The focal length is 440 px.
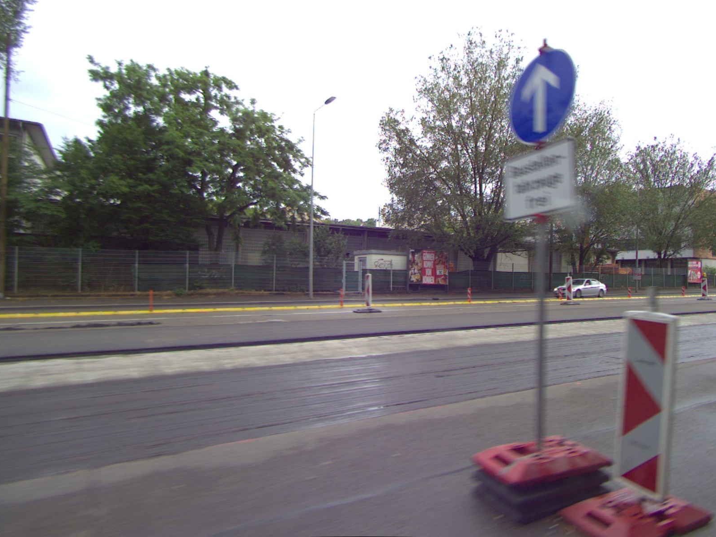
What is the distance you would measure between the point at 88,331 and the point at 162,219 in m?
19.9

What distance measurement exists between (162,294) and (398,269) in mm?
15884

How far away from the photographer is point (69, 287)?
22624mm

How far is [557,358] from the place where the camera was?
7.53 meters

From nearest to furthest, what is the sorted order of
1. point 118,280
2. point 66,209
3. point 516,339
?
point 516,339
point 66,209
point 118,280

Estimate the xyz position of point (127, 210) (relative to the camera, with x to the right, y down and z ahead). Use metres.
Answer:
(-12.06, -2.88, 23.32)

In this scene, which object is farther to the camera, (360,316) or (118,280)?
(118,280)

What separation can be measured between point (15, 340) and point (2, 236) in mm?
16930

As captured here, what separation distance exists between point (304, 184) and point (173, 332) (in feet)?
60.6

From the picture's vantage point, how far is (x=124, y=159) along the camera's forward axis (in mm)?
22118

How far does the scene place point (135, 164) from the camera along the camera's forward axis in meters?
24.0

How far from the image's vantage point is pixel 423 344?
8.80 meters

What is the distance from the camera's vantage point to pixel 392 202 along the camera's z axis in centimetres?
3352

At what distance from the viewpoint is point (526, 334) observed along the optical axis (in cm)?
1041

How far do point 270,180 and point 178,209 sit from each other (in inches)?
236

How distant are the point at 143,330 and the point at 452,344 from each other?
623 cm

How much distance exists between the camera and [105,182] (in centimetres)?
2112

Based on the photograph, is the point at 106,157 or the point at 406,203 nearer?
the point at 106,157

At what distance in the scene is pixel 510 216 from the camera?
10.2 feet

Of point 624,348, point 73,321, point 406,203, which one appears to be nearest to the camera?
point 624,348

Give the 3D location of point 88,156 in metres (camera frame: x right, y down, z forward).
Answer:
(-13.80, -5.51, 22.89)

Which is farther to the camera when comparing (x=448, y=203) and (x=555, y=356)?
(x=448, y=203)

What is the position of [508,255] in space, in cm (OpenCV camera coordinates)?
(1831, -146, 5320)
